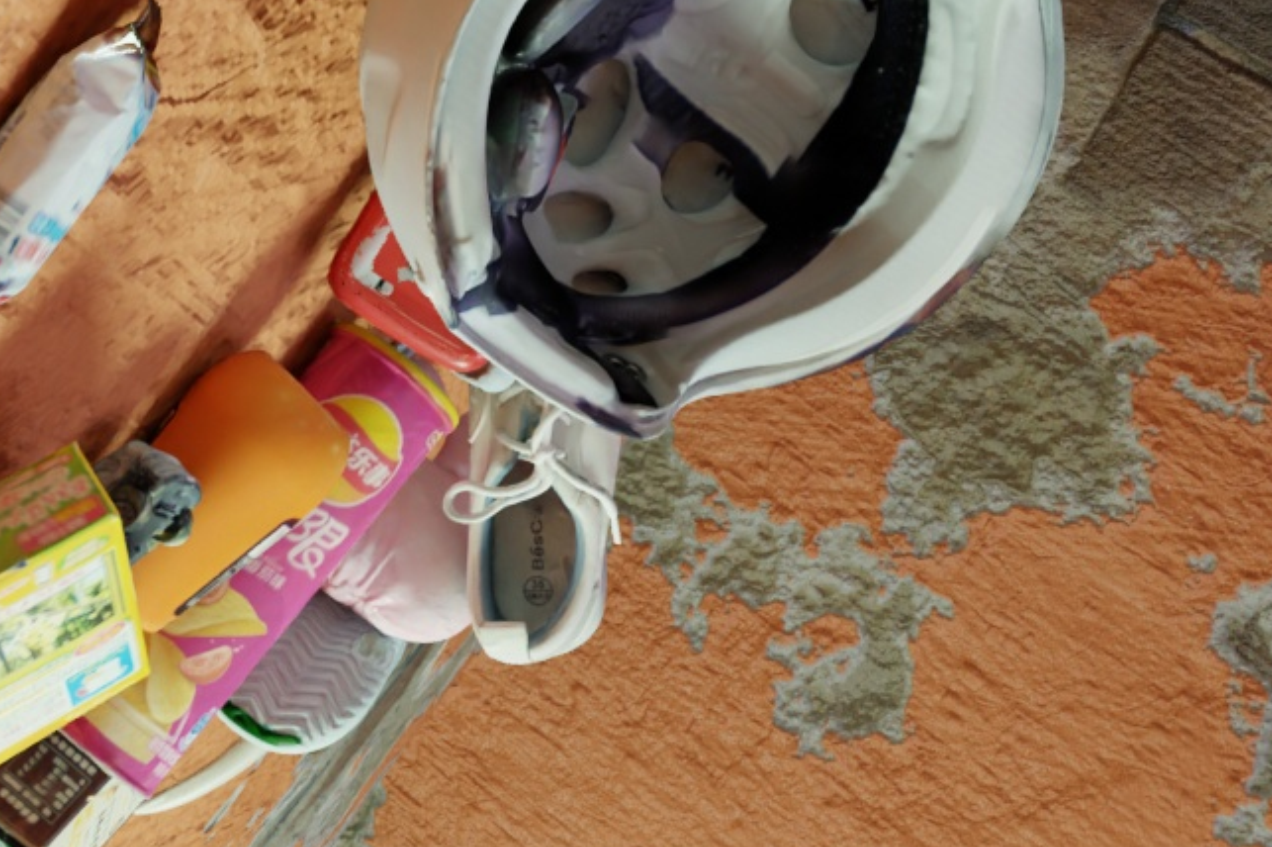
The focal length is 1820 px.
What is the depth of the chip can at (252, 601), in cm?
78.5
